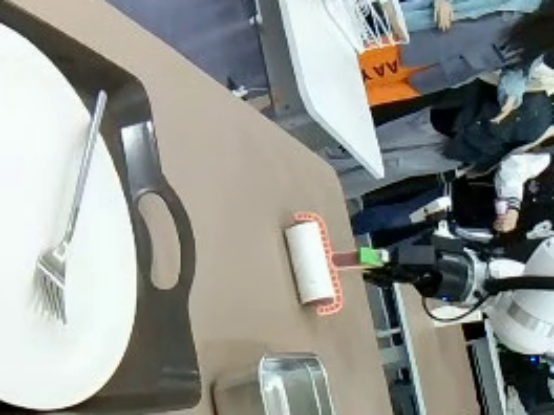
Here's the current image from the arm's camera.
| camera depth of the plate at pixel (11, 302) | 0.44 m. |
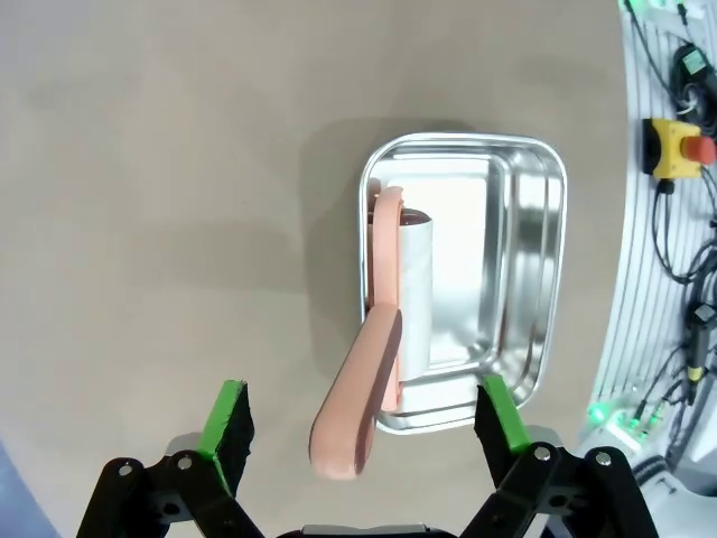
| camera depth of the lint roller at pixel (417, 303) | 0.23 m. |
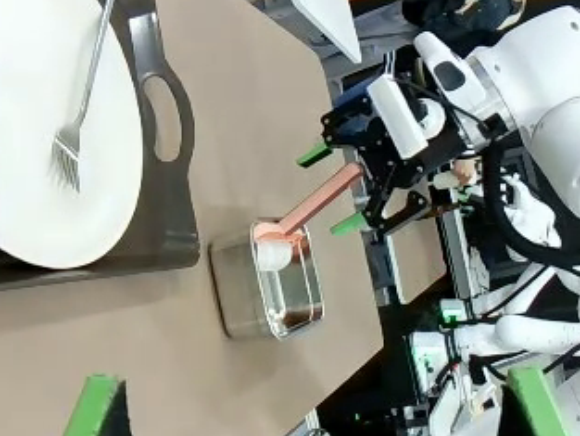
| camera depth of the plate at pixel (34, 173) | 0.44 m. |
